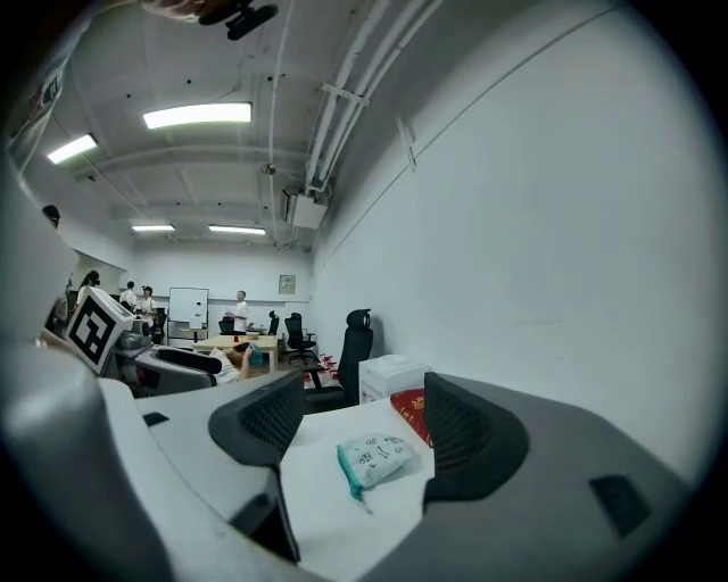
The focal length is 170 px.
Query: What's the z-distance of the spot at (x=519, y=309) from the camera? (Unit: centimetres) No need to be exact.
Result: Depth: 49 centimetres.
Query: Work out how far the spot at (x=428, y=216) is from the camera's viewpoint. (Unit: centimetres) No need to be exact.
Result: About 95 centimetres from the camera.
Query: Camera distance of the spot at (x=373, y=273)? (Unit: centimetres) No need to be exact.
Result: Roughly 158 centimetres from the viewpoint.
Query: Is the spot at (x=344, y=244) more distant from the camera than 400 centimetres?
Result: Nope
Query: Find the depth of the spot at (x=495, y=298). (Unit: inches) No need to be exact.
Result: 23 inches or so.
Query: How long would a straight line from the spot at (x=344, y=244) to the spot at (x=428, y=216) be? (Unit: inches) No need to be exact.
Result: ~66 inches
